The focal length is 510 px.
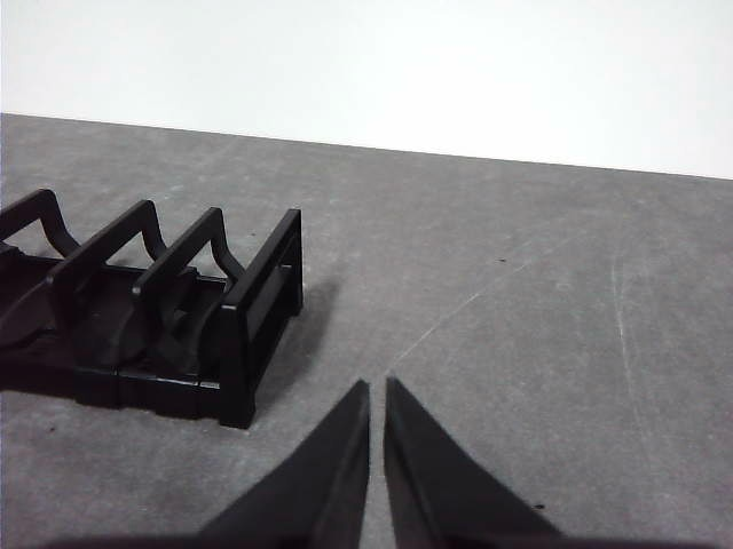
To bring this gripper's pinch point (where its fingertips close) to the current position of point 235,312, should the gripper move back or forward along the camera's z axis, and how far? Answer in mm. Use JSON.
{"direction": "forward", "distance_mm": 118}

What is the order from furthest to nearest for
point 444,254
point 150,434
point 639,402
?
point 444,254 > point 639,402 > point 150,434

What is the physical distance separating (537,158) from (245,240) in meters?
0.440

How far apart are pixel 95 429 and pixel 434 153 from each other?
0.567 m

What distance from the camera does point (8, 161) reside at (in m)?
0.596

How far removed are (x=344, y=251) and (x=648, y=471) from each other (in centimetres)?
28.3

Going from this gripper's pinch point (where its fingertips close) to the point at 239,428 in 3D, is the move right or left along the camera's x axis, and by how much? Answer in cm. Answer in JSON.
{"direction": "left", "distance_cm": 7.4}

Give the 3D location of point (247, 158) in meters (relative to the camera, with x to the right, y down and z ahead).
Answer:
(-0.162, -0.146, 0.657)

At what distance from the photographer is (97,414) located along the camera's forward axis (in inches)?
11.09

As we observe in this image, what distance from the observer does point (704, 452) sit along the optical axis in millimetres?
284

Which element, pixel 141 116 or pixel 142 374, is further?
pixel 141 116

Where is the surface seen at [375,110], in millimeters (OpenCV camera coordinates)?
(-1, -222, 705)

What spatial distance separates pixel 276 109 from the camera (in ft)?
2.359

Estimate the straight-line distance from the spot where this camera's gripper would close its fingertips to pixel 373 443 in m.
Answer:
0.165

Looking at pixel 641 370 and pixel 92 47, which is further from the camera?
pixel 92 47

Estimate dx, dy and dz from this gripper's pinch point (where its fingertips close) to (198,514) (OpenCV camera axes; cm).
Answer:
(-8.1, 8.0, 11.1)

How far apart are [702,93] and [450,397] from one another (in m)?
0.581

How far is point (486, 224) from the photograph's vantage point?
528 mm

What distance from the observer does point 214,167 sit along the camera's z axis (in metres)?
0.620

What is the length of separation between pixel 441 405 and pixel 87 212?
1.289 ft

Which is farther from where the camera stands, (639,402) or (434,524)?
(639,402)

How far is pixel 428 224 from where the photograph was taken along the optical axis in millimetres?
520

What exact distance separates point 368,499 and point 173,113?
660mm

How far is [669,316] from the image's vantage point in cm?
39.9

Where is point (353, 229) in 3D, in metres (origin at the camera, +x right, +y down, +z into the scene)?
(-0.022, -0.042, 0.499)

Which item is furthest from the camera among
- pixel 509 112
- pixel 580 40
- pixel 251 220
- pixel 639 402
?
pixel 509 112

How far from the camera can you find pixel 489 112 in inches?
27.17
